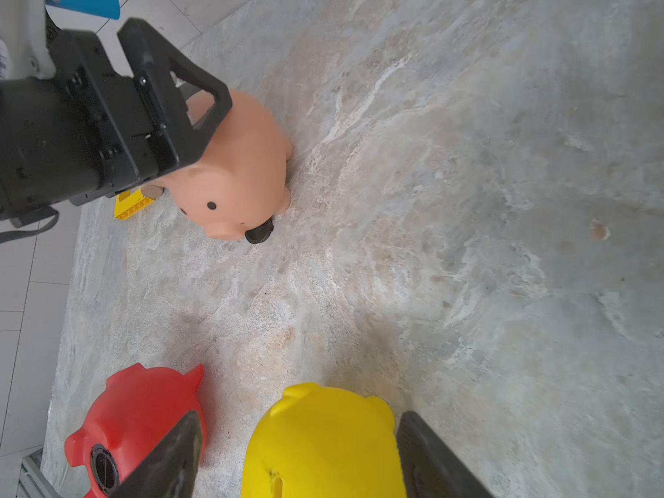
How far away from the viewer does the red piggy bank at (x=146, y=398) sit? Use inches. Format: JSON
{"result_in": 10.2}
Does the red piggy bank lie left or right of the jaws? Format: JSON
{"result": "left"}
